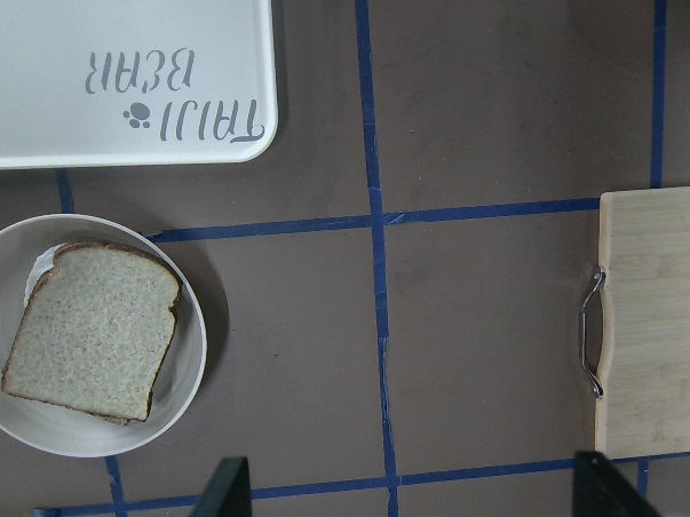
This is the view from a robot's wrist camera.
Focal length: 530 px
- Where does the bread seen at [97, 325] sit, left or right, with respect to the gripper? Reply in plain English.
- The bread seen at [97, 325]? left.
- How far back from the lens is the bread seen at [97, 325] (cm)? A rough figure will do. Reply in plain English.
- 40 cm, roughly.
